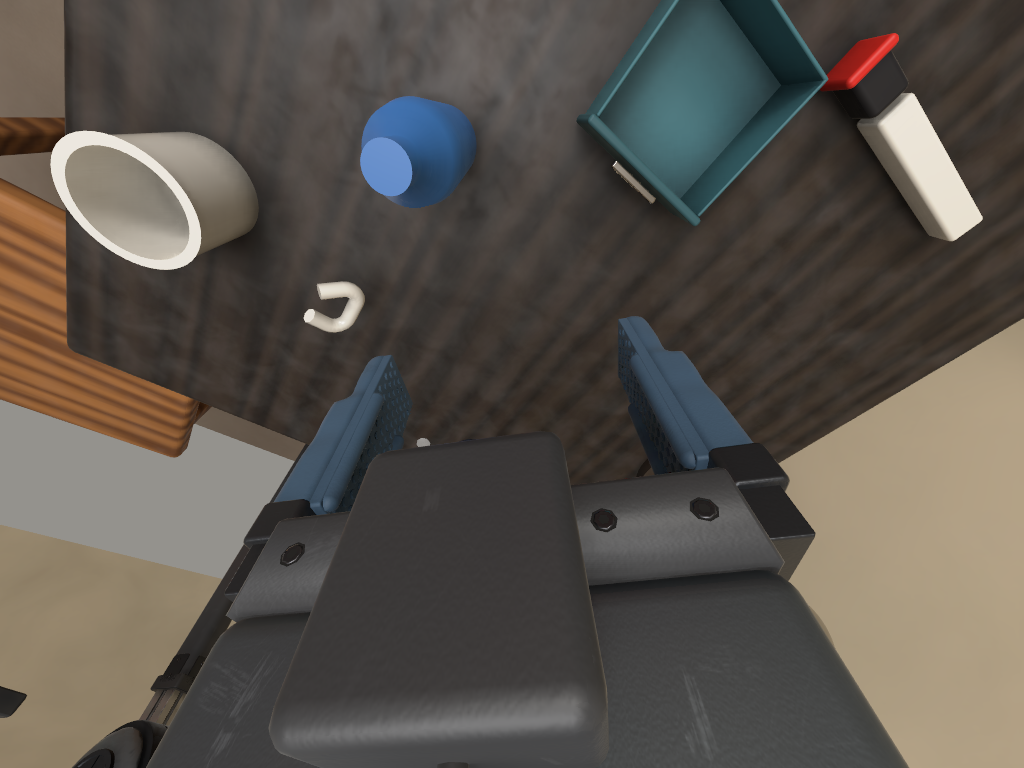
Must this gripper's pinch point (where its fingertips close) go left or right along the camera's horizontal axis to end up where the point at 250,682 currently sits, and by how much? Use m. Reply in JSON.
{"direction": "left", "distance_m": 0.037}

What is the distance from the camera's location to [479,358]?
0.514m

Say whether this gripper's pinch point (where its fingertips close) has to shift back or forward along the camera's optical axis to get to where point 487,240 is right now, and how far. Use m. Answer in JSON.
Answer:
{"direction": "forward", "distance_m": 0.260}

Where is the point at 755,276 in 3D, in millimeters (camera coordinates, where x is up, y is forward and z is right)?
(134, 449, 303)

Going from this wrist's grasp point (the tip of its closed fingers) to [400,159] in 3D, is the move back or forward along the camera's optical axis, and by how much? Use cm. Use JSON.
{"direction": "forward", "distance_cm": 2.5}

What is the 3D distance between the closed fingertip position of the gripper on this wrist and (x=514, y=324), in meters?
0.333

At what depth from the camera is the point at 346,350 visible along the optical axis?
503mm

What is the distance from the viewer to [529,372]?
0.530 meters

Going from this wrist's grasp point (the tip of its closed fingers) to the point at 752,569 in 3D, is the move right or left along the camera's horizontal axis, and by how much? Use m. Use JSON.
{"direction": "right", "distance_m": 0.039}

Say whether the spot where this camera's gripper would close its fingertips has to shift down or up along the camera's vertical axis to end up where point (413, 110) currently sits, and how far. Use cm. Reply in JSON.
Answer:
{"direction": "up", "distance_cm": 15.0}

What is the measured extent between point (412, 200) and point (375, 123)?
1.69 inches

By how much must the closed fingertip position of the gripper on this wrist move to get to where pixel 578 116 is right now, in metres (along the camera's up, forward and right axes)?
(0.247, 0.187, 0.066)

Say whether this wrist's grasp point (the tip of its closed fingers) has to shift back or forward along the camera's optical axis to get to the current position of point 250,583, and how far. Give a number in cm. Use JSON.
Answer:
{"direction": "back", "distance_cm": 9.0}

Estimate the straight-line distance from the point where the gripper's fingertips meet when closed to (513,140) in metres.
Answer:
0.311

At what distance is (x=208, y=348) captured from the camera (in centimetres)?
49.8

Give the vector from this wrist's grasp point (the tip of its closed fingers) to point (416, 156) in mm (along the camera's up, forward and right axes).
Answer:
(116, 39, -50)

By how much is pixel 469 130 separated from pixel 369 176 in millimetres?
177

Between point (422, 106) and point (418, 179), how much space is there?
0.045 m

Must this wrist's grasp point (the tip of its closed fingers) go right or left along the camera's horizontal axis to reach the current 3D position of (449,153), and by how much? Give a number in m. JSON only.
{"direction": "left", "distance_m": 0.037}

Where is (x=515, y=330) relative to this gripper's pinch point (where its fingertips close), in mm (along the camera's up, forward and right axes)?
(64, 330, 7)
